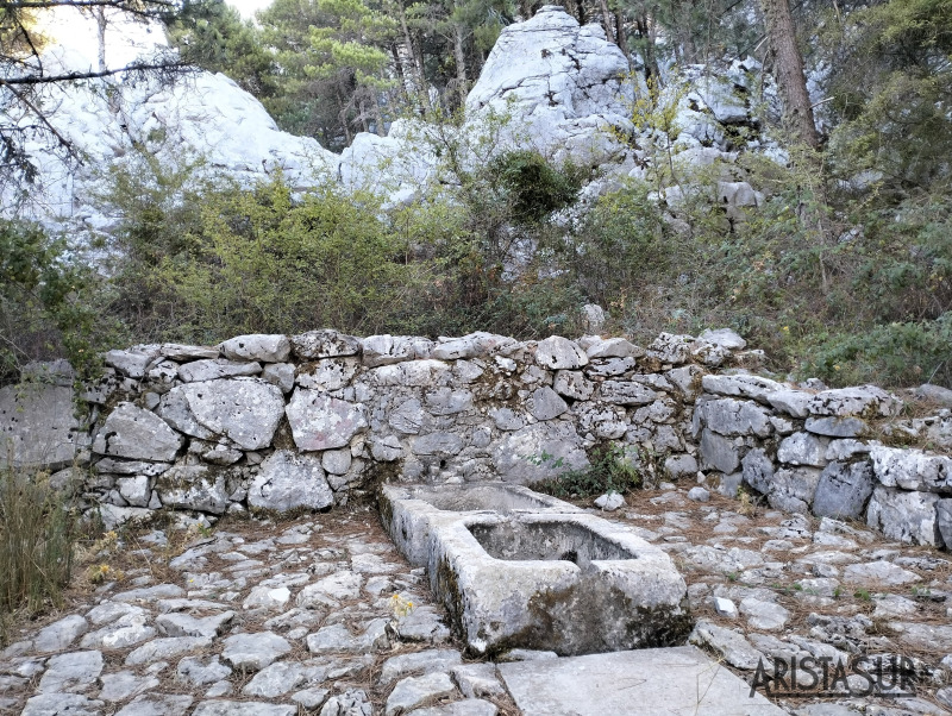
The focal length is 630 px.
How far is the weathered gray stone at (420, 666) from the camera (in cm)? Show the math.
Endpoints: (381, 672), (460, 654)
True size ≈ 28.4 cm
Size in the image = √((460 − 381)² + (672 − 654)²) = 81 px
Distance from the camera = focal length × true size / size in the image = 630 × 28.4 / 81 = 220.9 cm
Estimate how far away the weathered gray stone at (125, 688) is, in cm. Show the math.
Endpoints: (99, 693), (158, 680)
True size ≈ 20.7 cm
Size in the image = √((158 − 99)² + (693 − 680)²) = 60 px
Distance from the camera = focal length × true size / size in the image = 630 × 20.7 / 60 = 217.3 cm
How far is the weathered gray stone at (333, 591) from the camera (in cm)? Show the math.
Endpoints: (297, 604), (361, 577)
True size ≈ 33.1 cm
Size in the image = √((361 − 297)² + (604 − 577)²) = 69 px
Distance from the camera = focal length × true size / size in the image = 630 × 33.1 / 69 = 302.2 cm
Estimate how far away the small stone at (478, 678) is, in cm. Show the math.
Endpoints: (451, 669), (504, 692)
True size ≈ 18.8 cm
Size in the image = √((504 − 451)² + (692 − 669)²) = 58 px
Distance from the camera = focal length × true size / size in the image = 630 × 18.8 / 58 = 204.2 cm
